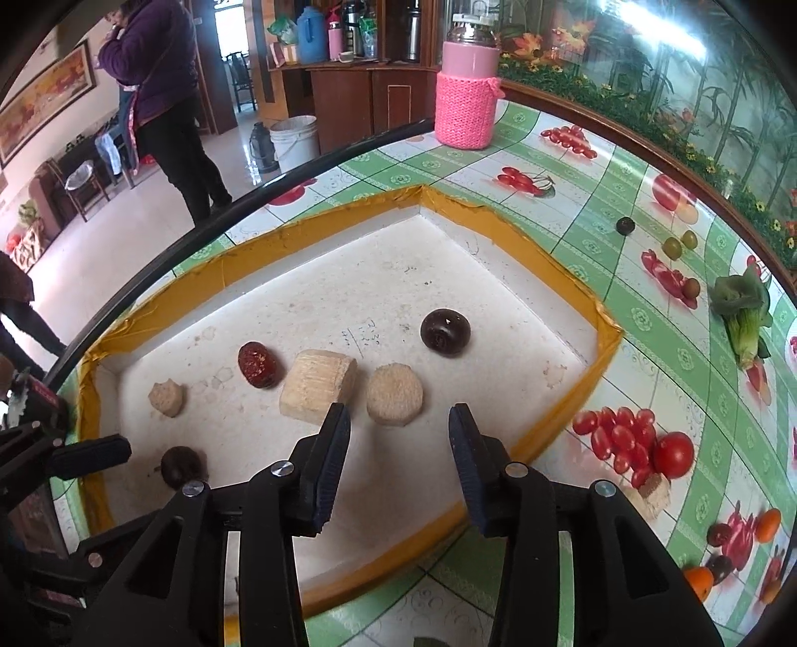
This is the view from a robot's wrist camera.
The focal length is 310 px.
[request] Measuring each object's horizontal distance from the right edge of the image, which is closer, the wrinkled red date or the tan sesame-like ball?
[reply] the tan sesame-like ball
[request] For an arm entering from the left edge of the camera's view, which of the wrinkled red date or the tan sesame-like ball is first in line?
[reply] the wrinkled red date
